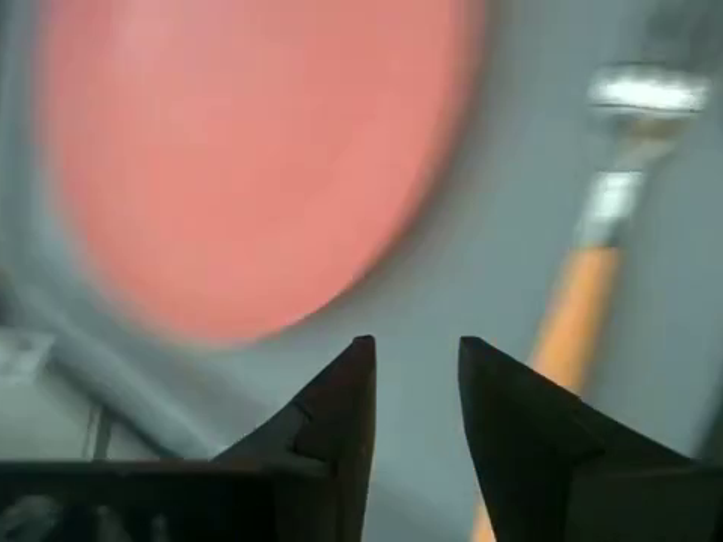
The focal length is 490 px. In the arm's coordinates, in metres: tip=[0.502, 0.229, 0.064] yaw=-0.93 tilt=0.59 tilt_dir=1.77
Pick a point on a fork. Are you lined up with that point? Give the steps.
Fork: pixel (649, 92)
Spot straight below the gripper: (506, 310)
Gap right in the picture ~ 0.038 m
Gap up in the picture ~ 0.066 m
Picture right, in the arm's axes = (cos(yaw), sin(yaw)) = (cos(-0.93), sin(-0.93)) = (0.598, -0.802)
Picture up, in the arm's axes = (-sin(yaw), cos(yaw)) = (0.802, 0.598)
Move = gap right * picture right + gap up * picture up = 0.038 * (0.598, -0.802) + 0.066 * (0.802, 0.598) = (0.076, 0.009) m
Goal = tip + move = (0.502, 0.229) + (0.076, 0.009) = (0.578, 0.238) m
Length of the move = sqrt(0.076**2 + 0.009**2) = 0.077 m
Lined up (within 0.02 m)? 0.077 >= 0.02, so no
